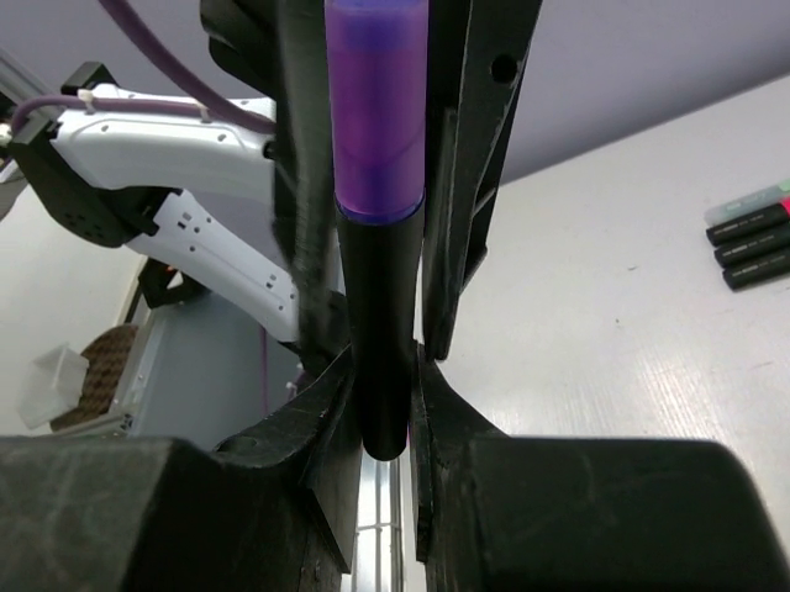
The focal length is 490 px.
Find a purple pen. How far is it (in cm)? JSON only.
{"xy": [377, 37], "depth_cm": 7.2}
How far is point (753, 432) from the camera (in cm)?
42.5
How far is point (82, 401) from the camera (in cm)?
117.9
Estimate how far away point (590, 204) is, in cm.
64.9
